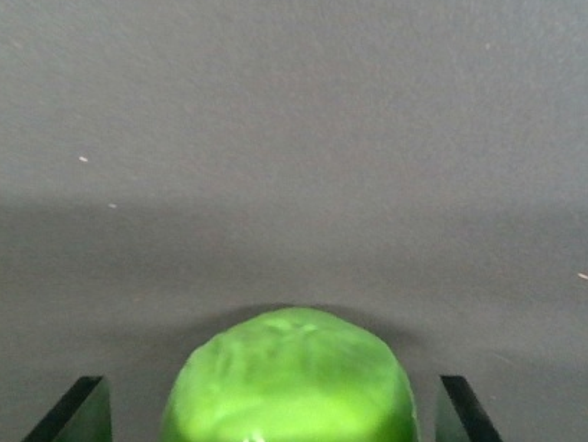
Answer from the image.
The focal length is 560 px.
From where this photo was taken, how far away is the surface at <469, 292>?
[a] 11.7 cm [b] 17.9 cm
b

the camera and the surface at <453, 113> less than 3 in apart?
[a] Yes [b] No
b

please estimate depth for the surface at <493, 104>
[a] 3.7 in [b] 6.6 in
b

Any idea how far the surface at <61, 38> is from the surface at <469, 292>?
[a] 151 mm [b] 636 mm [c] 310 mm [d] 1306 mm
a

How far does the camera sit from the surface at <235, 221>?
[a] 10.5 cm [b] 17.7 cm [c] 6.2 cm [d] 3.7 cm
b

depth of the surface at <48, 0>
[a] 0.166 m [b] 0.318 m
a

